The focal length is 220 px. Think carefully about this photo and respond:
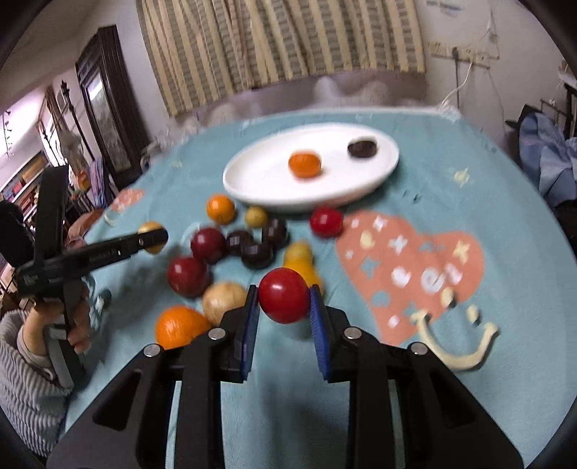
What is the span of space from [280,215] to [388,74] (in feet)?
3.287

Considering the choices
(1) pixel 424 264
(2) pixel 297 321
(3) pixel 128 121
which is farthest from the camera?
(3) pixel 128 121

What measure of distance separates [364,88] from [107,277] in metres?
1.166

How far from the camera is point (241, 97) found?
3.436 ft

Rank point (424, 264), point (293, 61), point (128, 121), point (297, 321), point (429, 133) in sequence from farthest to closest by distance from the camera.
point (128, 121)
point (293, 61)
point (429, 133)
point (424, 264)
point (297, 321)

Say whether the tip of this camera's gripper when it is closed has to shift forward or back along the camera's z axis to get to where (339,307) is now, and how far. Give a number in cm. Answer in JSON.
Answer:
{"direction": "forward", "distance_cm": 2.8}

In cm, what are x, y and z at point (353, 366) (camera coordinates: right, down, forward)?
(2.2, 4.4, 6.2)

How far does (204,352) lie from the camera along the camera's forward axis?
0.064 m

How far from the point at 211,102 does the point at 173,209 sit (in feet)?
3.487

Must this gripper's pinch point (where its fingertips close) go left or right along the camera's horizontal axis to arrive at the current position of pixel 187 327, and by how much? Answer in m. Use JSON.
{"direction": "left", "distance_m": 0.071}

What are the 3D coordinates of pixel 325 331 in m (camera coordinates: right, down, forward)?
(0.015, 0.036, 0.078)

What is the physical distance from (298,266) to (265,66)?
977mm

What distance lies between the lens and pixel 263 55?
0.724 m

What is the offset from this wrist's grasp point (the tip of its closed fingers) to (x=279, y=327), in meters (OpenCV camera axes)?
(-0.006, 0.033, 0.029)

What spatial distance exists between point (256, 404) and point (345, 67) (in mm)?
1074

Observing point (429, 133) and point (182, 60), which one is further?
point (182, 60)

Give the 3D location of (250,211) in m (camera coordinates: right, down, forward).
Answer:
(-0.040, -0.027, 0.248)

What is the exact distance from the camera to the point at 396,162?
0.230 m

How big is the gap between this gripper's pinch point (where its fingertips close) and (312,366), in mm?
54

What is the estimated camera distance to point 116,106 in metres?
1.002

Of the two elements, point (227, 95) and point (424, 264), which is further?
point (227, 95)

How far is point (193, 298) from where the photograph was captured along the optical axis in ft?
0.646

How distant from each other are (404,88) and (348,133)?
79.5 centimetres

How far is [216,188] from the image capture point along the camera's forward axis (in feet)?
1.169

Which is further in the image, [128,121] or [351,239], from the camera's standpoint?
[128,121]

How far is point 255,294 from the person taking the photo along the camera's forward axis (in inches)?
4.32

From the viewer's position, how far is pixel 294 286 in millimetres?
111
